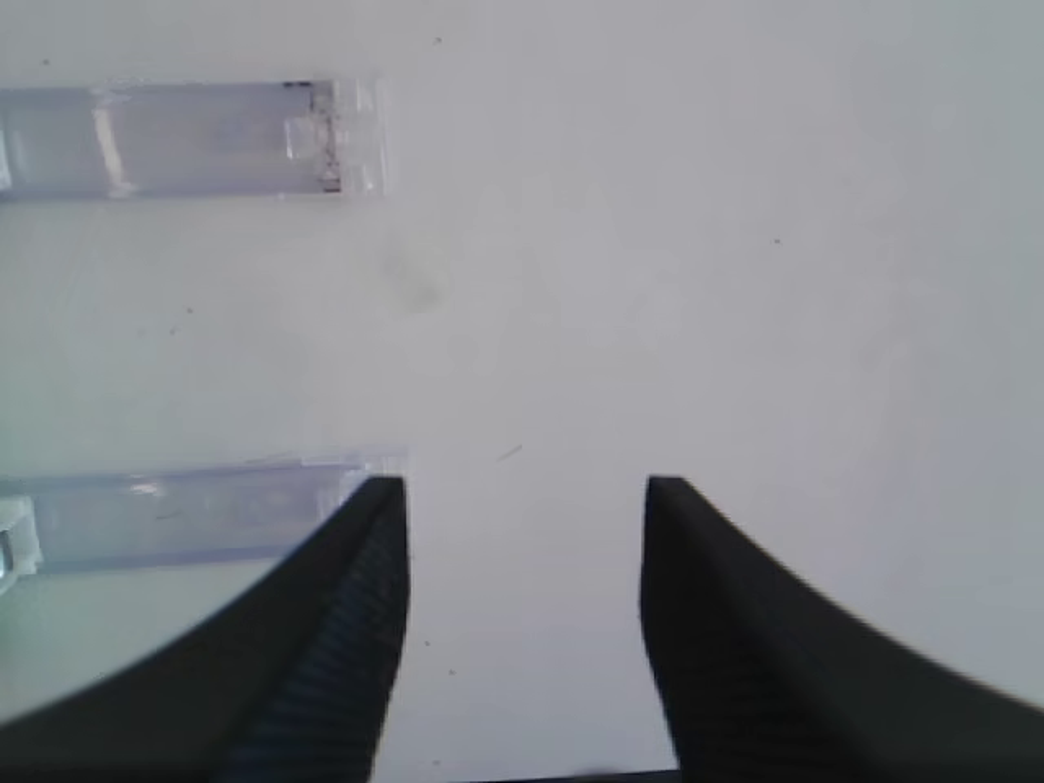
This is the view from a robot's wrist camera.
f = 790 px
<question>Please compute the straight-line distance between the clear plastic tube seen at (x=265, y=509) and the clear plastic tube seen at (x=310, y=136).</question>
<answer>12.9 cm</answer>
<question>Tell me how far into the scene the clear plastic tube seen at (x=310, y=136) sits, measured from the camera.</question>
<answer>25.5 cm</answer>
